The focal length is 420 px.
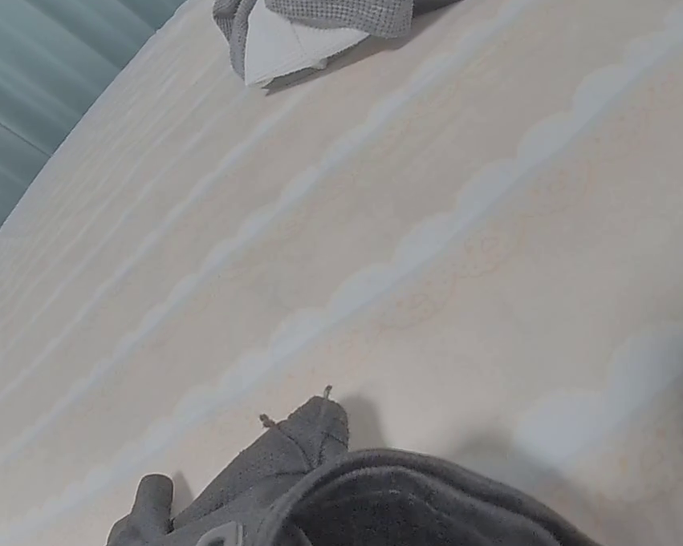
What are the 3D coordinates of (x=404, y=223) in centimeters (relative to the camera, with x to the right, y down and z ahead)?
(2.4, -1.8, 15.7)

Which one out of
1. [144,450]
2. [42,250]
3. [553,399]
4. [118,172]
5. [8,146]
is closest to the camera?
[553,399]

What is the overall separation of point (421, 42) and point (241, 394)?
0.641ft

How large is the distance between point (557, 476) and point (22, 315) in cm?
52.0

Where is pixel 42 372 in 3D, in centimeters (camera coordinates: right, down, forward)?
(-24.4, 8.0, 27.9)

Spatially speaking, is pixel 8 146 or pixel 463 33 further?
pixel 8 146

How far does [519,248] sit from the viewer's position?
0.128 m

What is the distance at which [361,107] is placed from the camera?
0.687 ft

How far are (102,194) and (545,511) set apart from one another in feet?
1.562

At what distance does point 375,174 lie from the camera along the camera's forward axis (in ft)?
0.586

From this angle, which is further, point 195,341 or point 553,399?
point 195,341

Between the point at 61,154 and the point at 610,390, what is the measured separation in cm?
115.2

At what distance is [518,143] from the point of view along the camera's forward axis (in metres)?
0.147

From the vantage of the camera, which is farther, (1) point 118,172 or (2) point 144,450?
(1) point 118,172

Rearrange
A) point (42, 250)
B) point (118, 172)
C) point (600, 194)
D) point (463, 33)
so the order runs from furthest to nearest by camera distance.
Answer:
point (42, 250) → point (118, 172) → point (463, 33) → point (600, 194)

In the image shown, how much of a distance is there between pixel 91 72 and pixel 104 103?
567 millimetres

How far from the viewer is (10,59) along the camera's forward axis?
3.403 feet

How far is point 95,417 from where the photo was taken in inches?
8.00

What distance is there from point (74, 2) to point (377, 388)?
152.7 cm

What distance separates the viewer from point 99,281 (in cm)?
29.4

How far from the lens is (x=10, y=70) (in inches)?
41.60

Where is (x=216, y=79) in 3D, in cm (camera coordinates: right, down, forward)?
(-11.2, -18.7, 37.0)

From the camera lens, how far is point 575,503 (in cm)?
8.5
